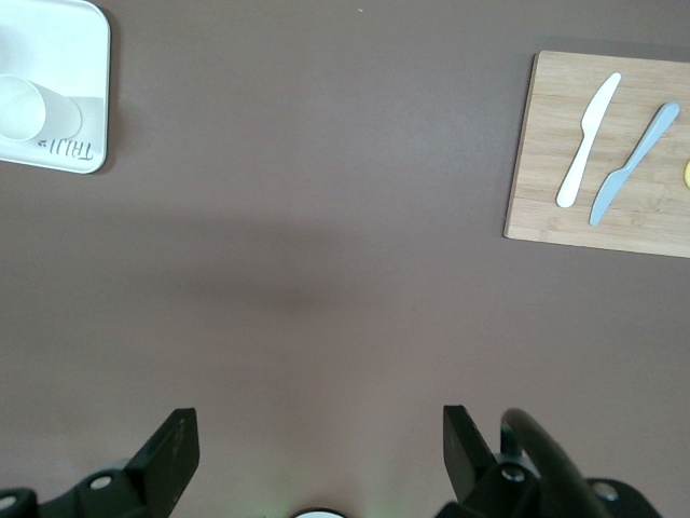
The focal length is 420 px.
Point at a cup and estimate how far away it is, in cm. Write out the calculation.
Location: (22, 108)
Endpoints: (40, 85), (40, 137)
Size in pixels = 137 − 85 = 52 px
True size ≈ 6.1 cm
Depth = focal length × true size / size in pixels = 420 × 6.1 / 52 = 49.3 cm
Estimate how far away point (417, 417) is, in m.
0.640
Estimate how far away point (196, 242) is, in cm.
60.1
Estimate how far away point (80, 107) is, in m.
0.569
